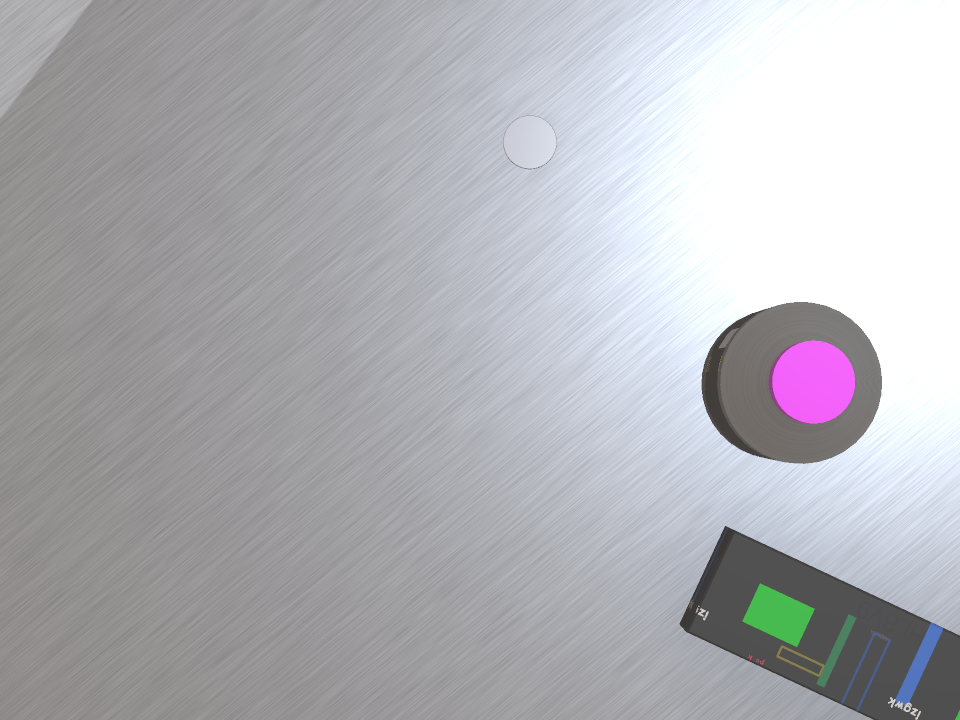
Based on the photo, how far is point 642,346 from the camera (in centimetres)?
112.5

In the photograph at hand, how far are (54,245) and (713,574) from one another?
0.299 meters

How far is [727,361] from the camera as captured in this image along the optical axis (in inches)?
40.72

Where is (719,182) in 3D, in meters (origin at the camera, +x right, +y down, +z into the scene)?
(0.098, -0.072, 1.126)

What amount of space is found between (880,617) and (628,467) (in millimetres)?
120

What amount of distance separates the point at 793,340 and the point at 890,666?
15.1cm

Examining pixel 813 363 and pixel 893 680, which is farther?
pixel 893 680

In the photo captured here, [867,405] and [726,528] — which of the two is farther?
[726,528]

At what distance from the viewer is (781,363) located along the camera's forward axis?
997 mm

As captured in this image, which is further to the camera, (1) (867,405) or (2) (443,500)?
(2) (443,500)

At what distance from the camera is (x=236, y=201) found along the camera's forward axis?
1126 millimetres

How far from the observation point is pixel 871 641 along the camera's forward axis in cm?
108.3

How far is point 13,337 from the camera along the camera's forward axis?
112.5 cm

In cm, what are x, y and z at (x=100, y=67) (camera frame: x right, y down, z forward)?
(-15.5, -11.9, 112.7)

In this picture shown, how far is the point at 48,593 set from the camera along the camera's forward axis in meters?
1.123

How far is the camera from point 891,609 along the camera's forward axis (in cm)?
108.3

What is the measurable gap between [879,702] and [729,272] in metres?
0.184

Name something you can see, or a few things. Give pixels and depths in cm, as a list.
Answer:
- bottle (792, 383): 99.7 cm
